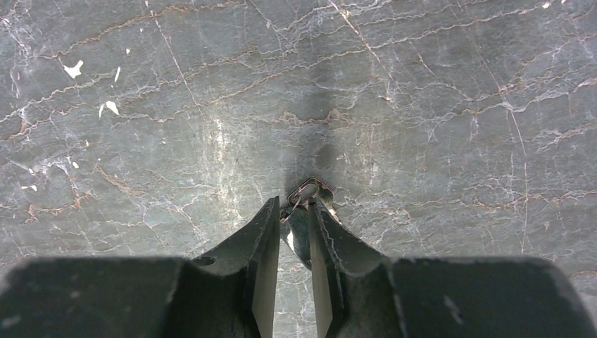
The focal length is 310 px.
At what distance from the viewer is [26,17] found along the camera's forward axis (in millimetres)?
147

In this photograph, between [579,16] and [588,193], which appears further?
[588,193]

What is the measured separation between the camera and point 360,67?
14.7cm

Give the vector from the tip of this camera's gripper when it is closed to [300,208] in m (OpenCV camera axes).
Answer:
(0.003, 0.004, 0.017)

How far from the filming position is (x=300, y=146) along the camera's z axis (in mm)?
160

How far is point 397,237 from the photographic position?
0.17 meters

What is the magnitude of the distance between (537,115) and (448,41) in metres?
0.06

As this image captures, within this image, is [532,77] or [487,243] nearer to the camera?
[532,77]

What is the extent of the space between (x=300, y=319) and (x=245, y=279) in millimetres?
154

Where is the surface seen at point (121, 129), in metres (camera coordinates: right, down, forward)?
(-0.094, -0.021, 0.162)

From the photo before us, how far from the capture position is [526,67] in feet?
0.47

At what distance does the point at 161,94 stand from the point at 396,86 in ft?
0.39

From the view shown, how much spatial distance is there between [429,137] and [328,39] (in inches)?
2.77

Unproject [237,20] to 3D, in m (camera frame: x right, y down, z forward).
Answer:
(-0.028, -0.071, 0.143)

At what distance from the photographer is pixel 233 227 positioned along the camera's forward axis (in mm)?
175

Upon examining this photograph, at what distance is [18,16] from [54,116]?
48mm

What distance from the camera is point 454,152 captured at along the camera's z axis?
0.513 ft

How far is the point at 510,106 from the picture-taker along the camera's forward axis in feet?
0.49

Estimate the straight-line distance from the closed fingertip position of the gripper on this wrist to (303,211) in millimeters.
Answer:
19

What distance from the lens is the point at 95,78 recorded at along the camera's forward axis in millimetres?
154

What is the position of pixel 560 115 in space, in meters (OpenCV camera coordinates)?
(0.130, -0.027, 0.149)

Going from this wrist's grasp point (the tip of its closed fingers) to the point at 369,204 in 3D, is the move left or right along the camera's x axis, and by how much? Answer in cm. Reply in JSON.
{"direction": "right", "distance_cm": 4.1}

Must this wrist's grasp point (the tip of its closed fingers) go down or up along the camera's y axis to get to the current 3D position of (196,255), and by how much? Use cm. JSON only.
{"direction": "down", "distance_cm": 3.5}

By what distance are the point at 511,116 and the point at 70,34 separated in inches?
8.73
